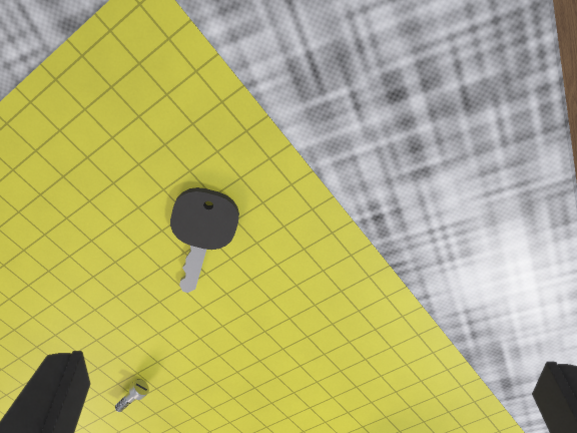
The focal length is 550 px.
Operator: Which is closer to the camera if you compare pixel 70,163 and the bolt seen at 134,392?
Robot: Pixel 70,163
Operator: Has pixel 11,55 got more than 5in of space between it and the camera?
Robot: Yes
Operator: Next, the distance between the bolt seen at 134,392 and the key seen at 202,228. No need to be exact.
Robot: 4in
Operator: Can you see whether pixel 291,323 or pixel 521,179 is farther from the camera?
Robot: Pixel 291,323
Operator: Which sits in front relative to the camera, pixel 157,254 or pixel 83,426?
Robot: Pixel 157,254
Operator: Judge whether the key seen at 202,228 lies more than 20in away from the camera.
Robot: No
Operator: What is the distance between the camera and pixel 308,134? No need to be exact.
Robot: 8in
